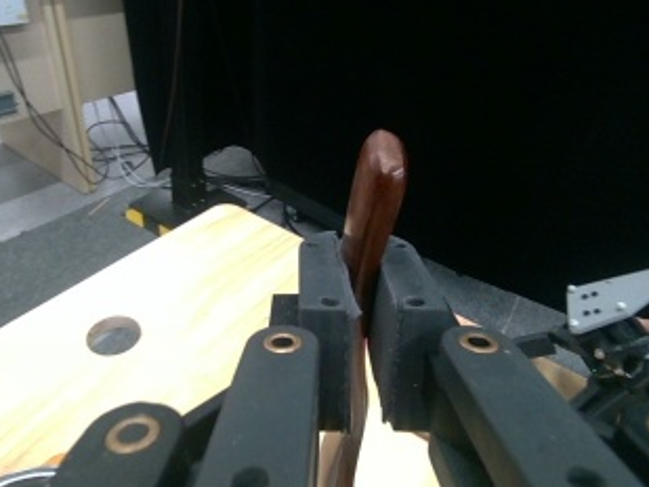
For this image, determine the depth of the spot at x=263, y=160.
162 centimetres.
Which of the spot at x=320, y=49 and the spoon at x=374, y=208 is at the greater distance from the camera?
The spot at x=320, y=49.
Given the spot at x=5, y=72 and the spot at x=398, y=267, return the one farther from the camera.
The spot at x=5, y=72.
what depth is the spot at x=169, y=227 at
147 centimetres.
200 centimetres — is the spot at x=17, y=70 closer than that to the camera? (yes/no)
Yes.
How far does the spot at x=103, y=95 lie from the point of view of this shot?
150 centimetres.
What is the true 3D distance from the spot at x=17, y=70 to the spoon at x=374, y=208?
153 centimetres.
how far apart the spot at x=263, y=160 and the spot at x=398, y=267
157 centimetres.
